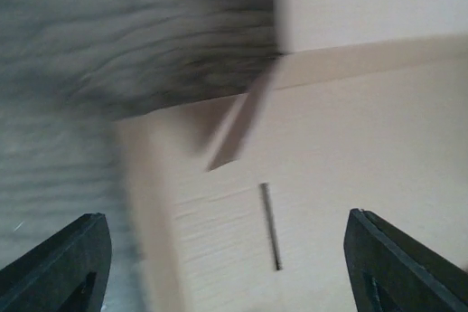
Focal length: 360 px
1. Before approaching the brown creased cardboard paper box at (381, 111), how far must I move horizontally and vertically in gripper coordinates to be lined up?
0.130 m right, 0.059 m down.
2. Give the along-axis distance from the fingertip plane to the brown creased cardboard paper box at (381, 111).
0.194 m.
